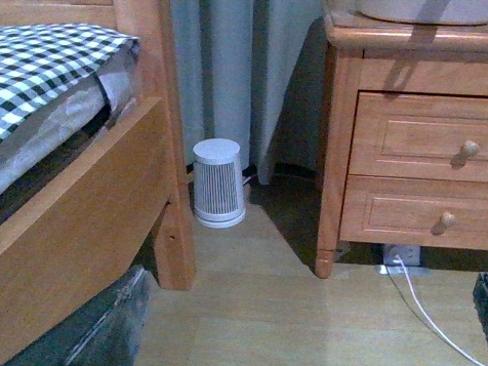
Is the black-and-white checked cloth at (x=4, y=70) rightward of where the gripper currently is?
No.
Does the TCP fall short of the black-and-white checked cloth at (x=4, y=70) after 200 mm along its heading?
Yes.
